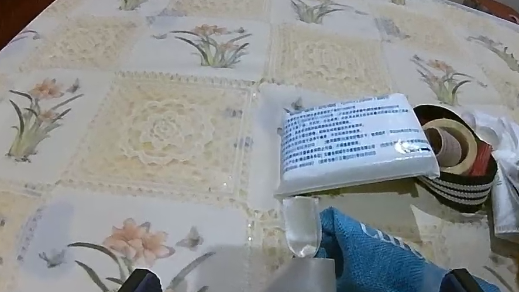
In this photo, would you say the white printed packet is down or up from the blue knitted cloth @ column 387, row 285?

Up

Would moving the blue knitted cloth @ column 387, row 285 left or right bring it to the horizontal centre of the image?

Left

If the gripper picked up the white printed packet, would it bring it closer to the camera or farther from the camera to place it at the blue knitted cloth @ column 387, row 285?

Closer

